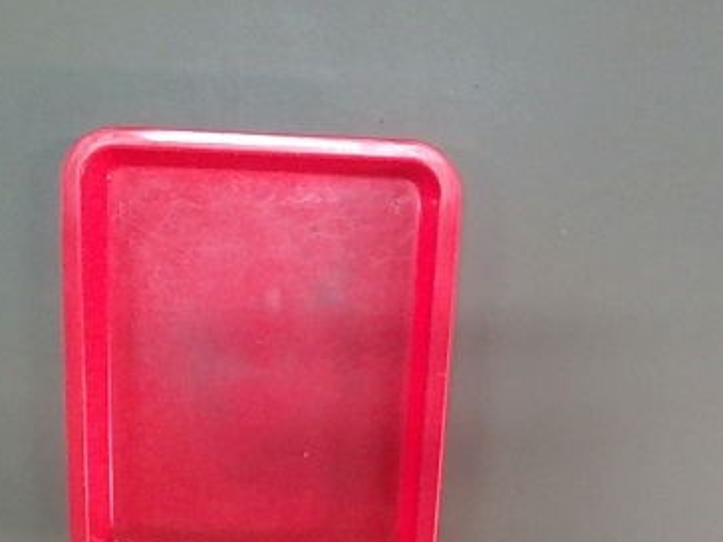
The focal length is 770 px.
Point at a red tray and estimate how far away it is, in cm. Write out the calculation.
Position in the image: (263, 278)
Edge pixels: (66, 359), (445, 372)
Size in the image = √((445 − 66)² + (372 − 359)²) = 379 px
True size ≈ 26.2 cm
Depth = focal length × true size / size in the image = 770 × 26.2 / 379 = 53.2 cm
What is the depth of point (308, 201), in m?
0.536
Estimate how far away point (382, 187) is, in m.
0.534
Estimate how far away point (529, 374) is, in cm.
56.4
